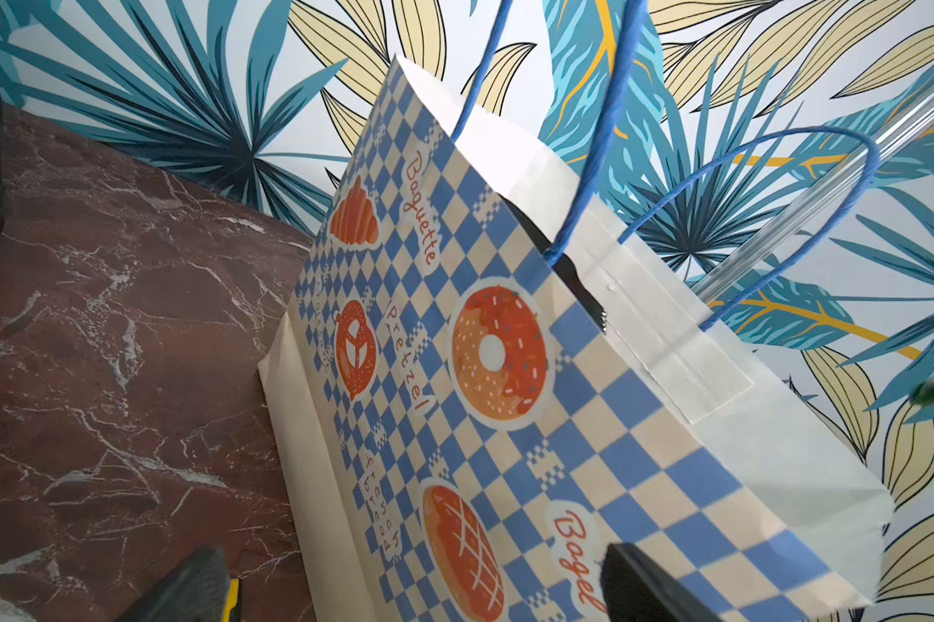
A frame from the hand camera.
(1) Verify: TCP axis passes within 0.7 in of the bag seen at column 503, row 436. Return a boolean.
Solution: false
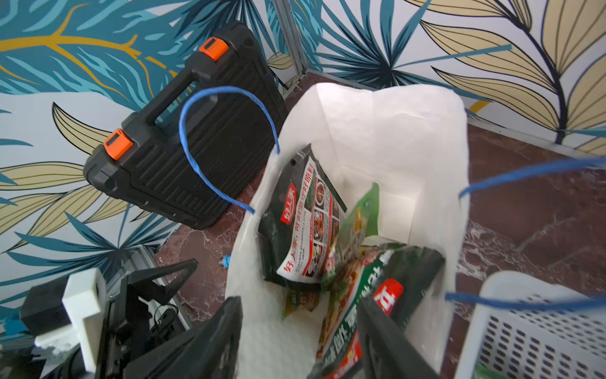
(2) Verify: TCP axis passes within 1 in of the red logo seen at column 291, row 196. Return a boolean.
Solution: false
